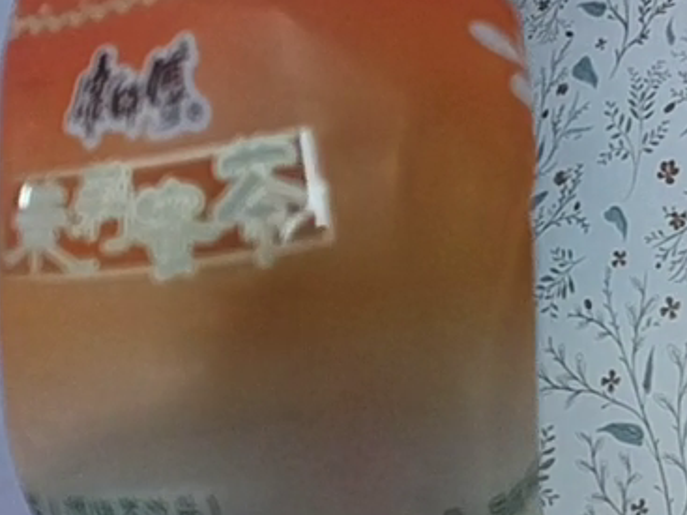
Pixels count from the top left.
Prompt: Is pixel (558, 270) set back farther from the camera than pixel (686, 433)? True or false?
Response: True.

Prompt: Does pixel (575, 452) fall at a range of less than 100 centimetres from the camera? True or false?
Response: True.

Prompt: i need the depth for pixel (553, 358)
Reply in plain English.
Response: Pixel (553, 358) lies at roughly 43.2 centimetres from the camera.

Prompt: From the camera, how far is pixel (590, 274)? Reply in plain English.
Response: Pixel (590, 274) has a depth from the camera of 42.1 centimetres.

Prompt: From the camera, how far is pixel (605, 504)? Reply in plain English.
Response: The distance between the lens and pixel (605, 504) is 36.7 centimetres.

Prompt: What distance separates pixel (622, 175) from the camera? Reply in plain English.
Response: By my estimate, pixel (622, 175) is 41.7 centimetres from the camera.

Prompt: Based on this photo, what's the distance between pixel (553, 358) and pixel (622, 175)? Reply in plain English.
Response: Straight-line distance, pixel (553, 358) to pixel (622, 175): 13.9 centimetres.

